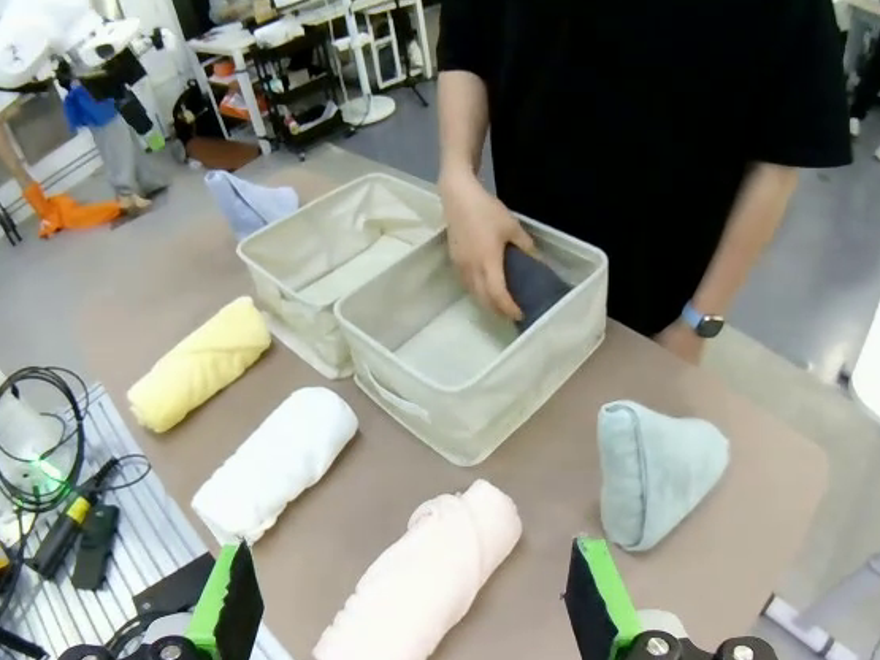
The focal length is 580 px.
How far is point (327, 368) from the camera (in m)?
0.776
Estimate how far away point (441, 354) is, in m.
0.772
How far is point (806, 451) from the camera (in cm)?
59.6
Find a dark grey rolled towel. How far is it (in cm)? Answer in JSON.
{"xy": [533, 283], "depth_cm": 68.6}
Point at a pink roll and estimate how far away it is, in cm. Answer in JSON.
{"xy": [419, 600], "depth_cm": 49.5}
